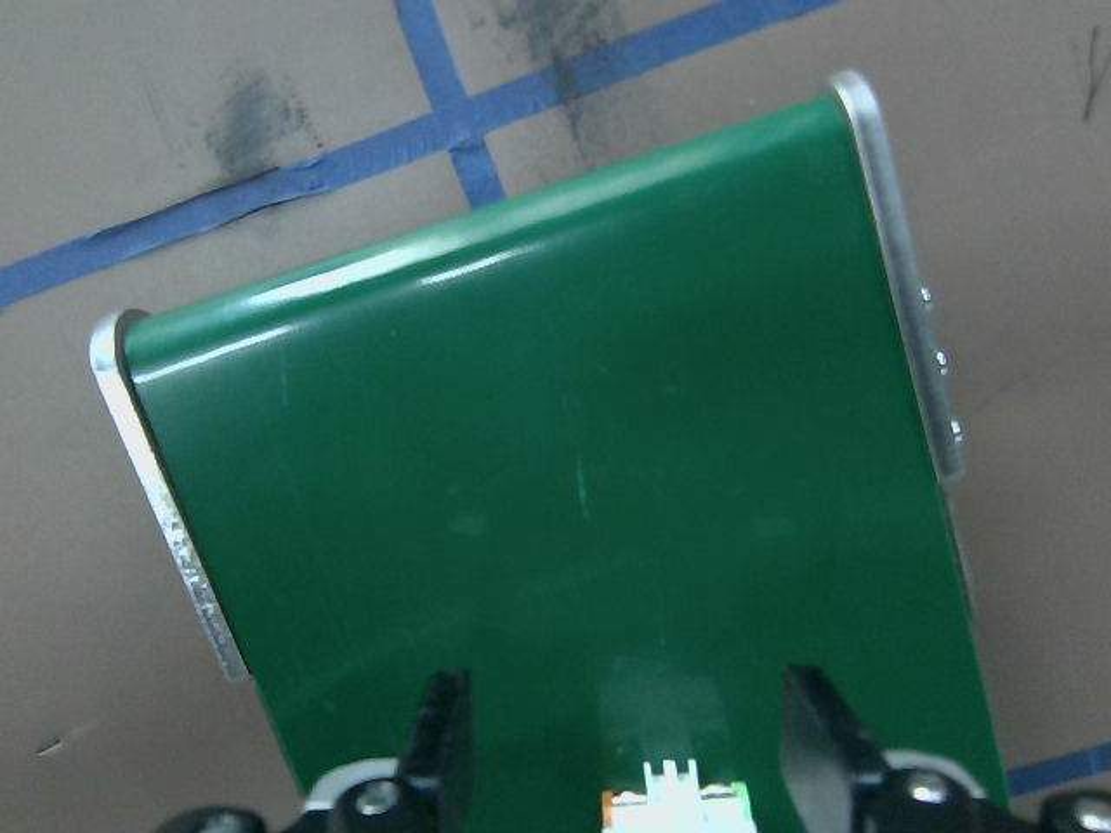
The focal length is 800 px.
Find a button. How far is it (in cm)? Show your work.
Pixel: (672, 793)
Edge pixels: (611, 795), (747, 795)
Size in the image = 747 - 611 = 136 px
True size: about 2.9 cm
Distance = focal length * true size / size in the image = 800 * 2.9 / 136 = 17.1 cm
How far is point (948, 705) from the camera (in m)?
0.170
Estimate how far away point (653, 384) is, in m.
0.160
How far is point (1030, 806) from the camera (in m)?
0.252
